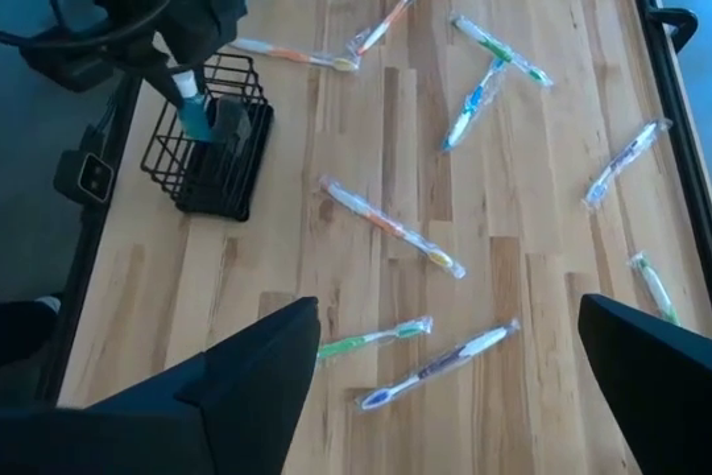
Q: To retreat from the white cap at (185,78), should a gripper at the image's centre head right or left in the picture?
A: right
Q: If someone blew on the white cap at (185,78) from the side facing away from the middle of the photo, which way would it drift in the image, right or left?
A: right
